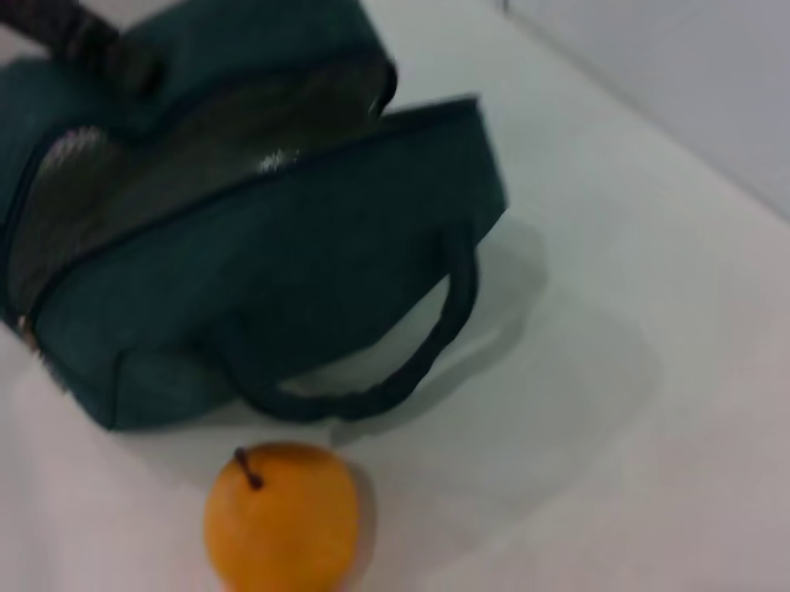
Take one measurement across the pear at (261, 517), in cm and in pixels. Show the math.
Actual span ≈ 6.9 cm
Edge pixels: (204, 517), (358, 517)
Span in the image = 358 − 204 = 154 px
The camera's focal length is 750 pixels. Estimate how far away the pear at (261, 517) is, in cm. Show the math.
Depth = focal length × actual span ÷ span in the image = 750 × 6.9 ÷ 154 = 33.6 cm
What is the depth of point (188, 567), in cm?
37.1
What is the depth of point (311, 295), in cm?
32.1
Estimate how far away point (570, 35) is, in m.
0.555
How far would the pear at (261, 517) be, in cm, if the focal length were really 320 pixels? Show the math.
Depth = focal length × actual span ÷ span in the image = 320 × 6.9 ÷ 154 = 14.3 cm
